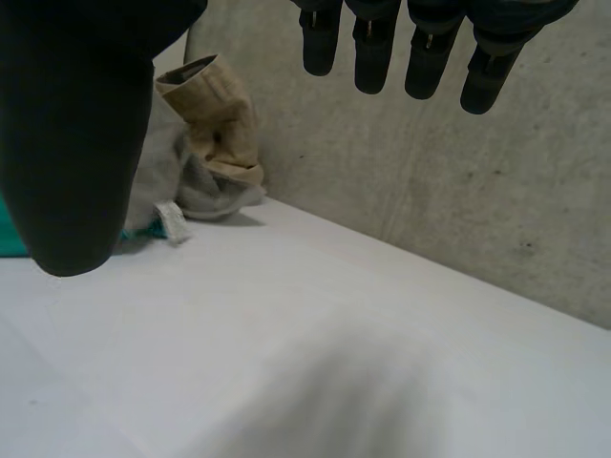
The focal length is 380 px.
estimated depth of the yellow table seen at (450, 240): not found
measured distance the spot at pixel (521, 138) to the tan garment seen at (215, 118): 0.459 meters
